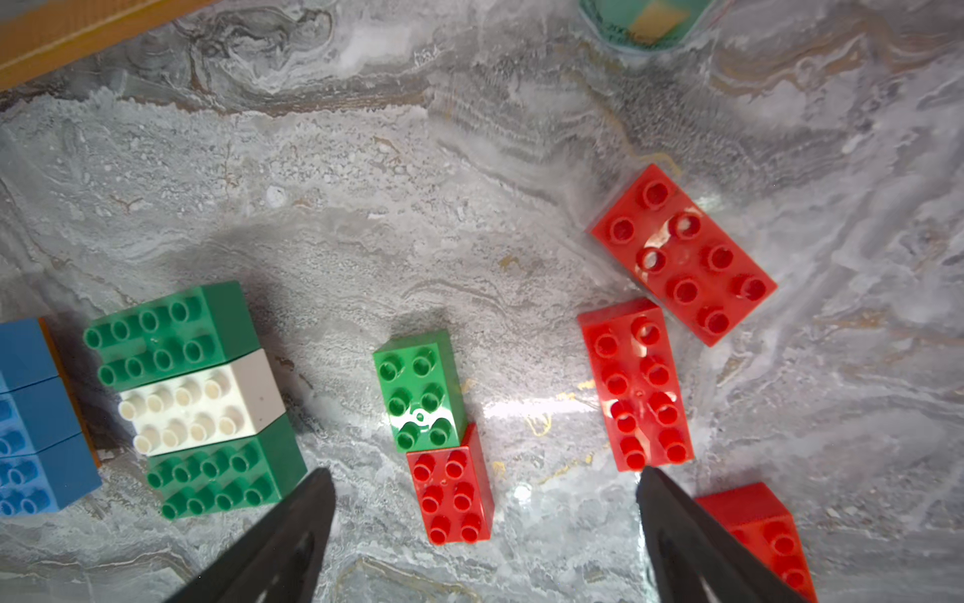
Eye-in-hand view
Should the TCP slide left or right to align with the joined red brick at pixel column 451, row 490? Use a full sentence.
To bring the tool in line with the joined red brick at pixel column 451, row 490, nudge it left.
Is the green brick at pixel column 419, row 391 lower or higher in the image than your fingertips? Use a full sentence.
The green brick at pixel column 419, row 391 is higher in the image.
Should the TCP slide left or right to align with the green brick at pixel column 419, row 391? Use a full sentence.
To bring the tool in line with the green brick at pixel column 419, row 391, nudge it left.
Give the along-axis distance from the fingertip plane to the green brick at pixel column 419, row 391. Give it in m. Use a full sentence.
Along the tool axis, the green brick at pixel column 419, row 391 sits beyond the tool tip by 0.057 m.
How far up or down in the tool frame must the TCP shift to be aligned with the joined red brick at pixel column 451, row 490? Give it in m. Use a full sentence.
The TCP, moving up or down in the tool frame to center on the joined red brick at pixel column 451, row 490, needs to go 0.064 m down.
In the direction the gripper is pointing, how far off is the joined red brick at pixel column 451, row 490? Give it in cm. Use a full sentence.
The joined red brick at pixel column 451, row 490 lies ahead of the gripper tips, along the gripper axis, by 4.4 cm.
